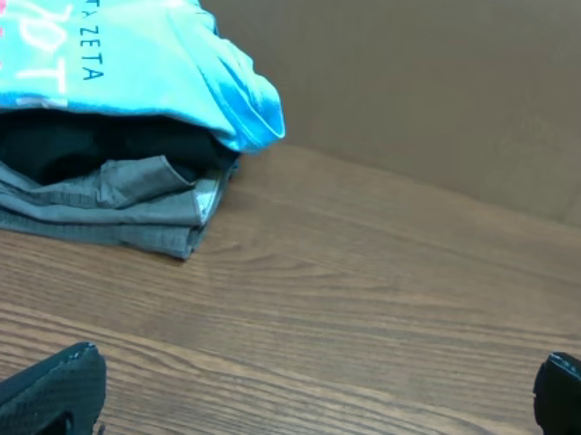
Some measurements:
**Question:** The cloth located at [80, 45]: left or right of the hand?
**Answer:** Left for the cloth located at [80, 45].

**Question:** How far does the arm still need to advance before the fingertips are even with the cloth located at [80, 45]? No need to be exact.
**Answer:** About 29cm.

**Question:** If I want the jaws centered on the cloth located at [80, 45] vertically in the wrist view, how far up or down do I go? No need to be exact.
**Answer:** Target offset 3cm up.

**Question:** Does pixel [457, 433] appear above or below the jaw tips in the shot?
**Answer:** Pixel [457, 433] appears below the jaw tips in the shot.

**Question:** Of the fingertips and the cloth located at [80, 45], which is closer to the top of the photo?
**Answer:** The cloth located at [80, 45] is nearer the top of the photo than the fingertips.

